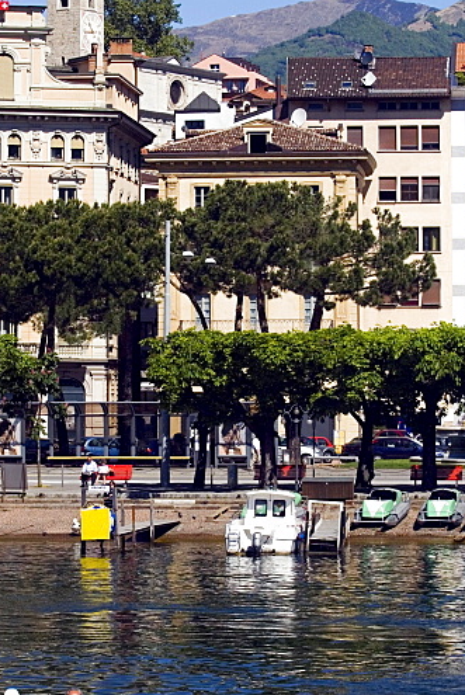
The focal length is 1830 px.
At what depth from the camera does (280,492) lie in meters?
71.1

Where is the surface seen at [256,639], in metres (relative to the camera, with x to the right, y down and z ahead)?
(0.64, 7.85, 48.88)

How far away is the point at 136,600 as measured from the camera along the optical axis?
57266 mm

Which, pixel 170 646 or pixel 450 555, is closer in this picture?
pixel 170 646

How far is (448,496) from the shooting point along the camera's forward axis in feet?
253

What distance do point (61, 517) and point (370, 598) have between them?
24140 millimetres

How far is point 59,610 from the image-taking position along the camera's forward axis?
179ft

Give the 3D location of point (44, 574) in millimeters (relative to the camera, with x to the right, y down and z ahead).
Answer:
(-6611, 8003, 63750)

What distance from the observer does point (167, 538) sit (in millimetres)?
73935

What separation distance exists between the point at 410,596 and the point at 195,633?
33.1 ft

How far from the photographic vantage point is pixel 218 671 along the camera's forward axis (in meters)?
43.7

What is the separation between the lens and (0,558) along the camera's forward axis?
2716 inches

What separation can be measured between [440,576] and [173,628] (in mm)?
14901

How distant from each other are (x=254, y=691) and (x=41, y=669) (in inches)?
235

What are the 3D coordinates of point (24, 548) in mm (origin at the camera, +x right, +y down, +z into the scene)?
(-8333, 8062, 72752)

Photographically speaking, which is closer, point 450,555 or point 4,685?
point 4,685

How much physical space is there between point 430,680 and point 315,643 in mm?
5686

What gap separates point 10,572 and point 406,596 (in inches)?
588

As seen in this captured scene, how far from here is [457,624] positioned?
5187 centimetres

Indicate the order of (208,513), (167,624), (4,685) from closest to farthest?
(4,685), (167,624), (208,513)

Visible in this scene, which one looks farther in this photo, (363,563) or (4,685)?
(363,563)

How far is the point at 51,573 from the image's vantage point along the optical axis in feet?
211

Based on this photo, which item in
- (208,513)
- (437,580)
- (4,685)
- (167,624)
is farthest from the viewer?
(208,513)
